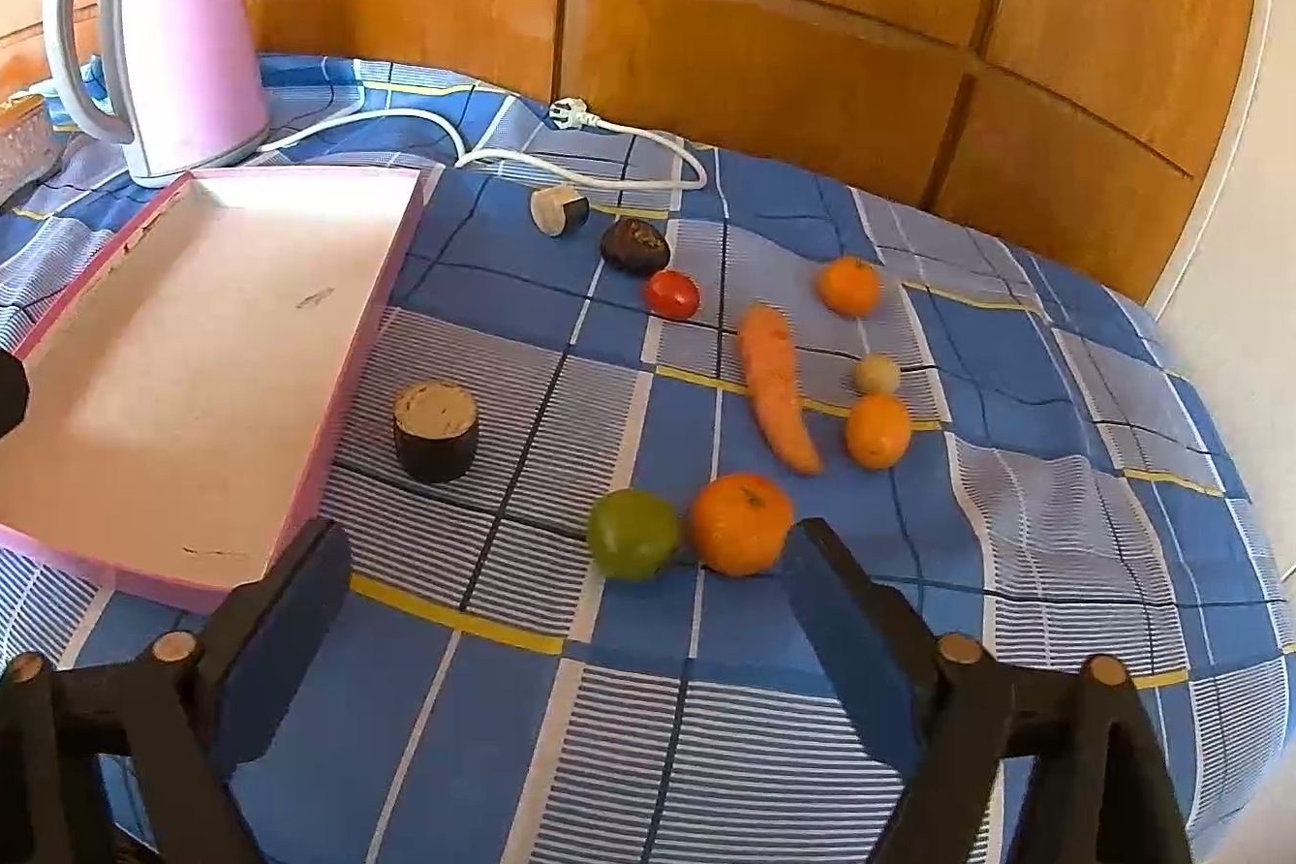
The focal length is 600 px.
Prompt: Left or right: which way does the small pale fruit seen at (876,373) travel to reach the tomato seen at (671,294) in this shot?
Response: Left.

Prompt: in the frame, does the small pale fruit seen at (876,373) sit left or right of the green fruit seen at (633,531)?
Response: Right.

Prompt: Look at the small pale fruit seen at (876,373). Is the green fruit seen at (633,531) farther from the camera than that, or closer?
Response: Closer.

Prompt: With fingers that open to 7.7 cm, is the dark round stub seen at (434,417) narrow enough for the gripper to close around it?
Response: Yes.

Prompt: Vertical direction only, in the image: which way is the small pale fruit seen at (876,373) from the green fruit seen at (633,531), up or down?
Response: Up.

